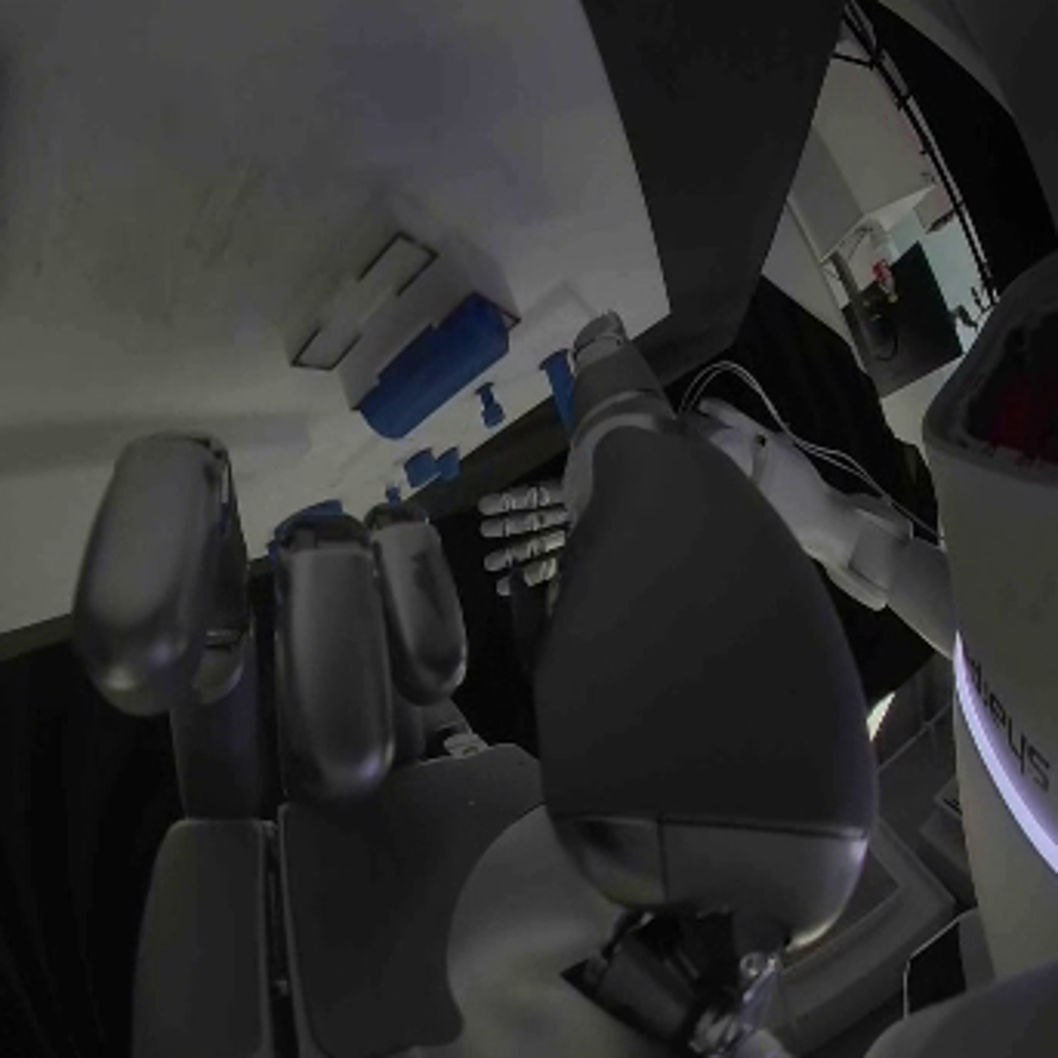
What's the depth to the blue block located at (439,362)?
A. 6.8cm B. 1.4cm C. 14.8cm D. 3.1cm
C. 14.8cm
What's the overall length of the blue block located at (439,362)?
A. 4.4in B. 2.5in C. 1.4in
B. 2.5in
